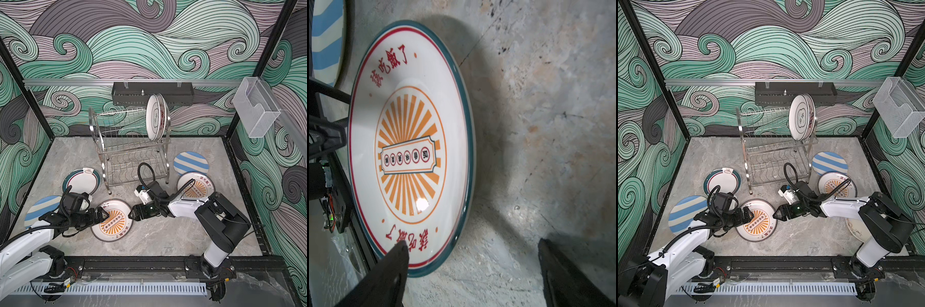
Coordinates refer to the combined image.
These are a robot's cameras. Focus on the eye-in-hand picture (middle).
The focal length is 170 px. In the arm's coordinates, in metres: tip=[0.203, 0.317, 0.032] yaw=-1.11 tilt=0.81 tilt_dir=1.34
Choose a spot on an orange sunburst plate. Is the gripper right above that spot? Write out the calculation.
Orange sunburst plate: at (411, 149)
Spot straight below the gripper: (495, 232)
Offset right in the image ≈ -0.083 m
Offset up in the image ≈ 0.053 m
Image right, in the arm's axes = (cos(yaw), sin(yaw)) = (cos(-1.11), sin(-1.11)) = (0.445, -0.896)
Image up, in the arm's axes = (-sin(yaw), cos(yaw)) = (0.896, 0.445)
Move = offset right × image right + offset up × image up = -0.083 × (0.445, -0.896) + 0.053 × (0.896, 0.445) = (0.011, 0.098) m
New position = tip + move = (0.203, 0.317) + (0.011, 0.098) = (0.214, 0.415) m
Distance to move = √(0.011² + 0.098²) = 0.099 m
Lined up (within 0.02 m)? 0.099 ≥ 0.02, so no
